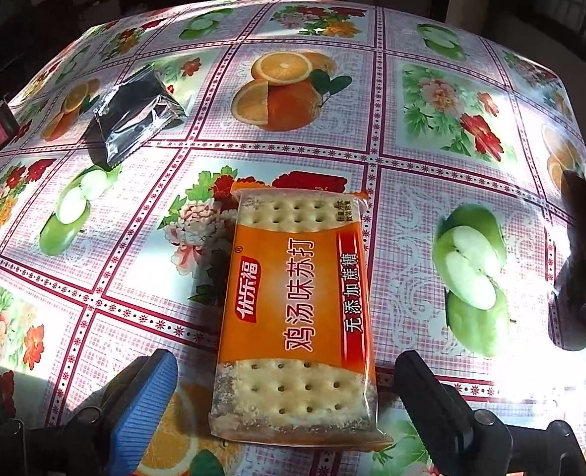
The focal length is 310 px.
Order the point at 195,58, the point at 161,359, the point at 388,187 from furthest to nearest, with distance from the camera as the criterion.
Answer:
the point at 195,58, the point at 388,187, the point at 161,359

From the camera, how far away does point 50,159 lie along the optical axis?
0.688ft

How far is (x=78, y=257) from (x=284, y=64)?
7.88 inches

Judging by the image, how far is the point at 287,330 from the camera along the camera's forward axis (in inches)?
4.04

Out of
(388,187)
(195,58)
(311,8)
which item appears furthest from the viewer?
(311,8)

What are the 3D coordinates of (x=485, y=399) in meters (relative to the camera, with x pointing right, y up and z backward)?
(0.086, -0.068, -0.101)

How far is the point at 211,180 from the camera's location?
177 mm

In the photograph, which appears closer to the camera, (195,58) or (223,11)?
(195,58)

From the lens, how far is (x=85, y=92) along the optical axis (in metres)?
0.259

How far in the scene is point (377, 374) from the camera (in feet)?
0.369

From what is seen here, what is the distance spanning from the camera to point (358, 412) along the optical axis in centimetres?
8.6

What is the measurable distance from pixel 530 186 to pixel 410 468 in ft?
0.617

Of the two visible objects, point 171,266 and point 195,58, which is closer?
point 171,266

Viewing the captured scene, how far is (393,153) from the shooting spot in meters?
0.173

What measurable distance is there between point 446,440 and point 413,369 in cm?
3.2

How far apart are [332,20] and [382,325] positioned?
0.937 ft

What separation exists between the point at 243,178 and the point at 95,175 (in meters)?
0.115

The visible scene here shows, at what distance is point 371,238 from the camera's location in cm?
15.1

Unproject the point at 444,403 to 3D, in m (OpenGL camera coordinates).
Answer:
(0.045, -0.047, -0.071)

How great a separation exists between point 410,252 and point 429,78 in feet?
0.496

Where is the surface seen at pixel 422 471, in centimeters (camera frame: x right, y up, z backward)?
(5.2, -8.9, -8.5)

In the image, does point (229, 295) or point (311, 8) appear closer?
point (229, 295)

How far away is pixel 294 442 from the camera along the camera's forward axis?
0.083 m
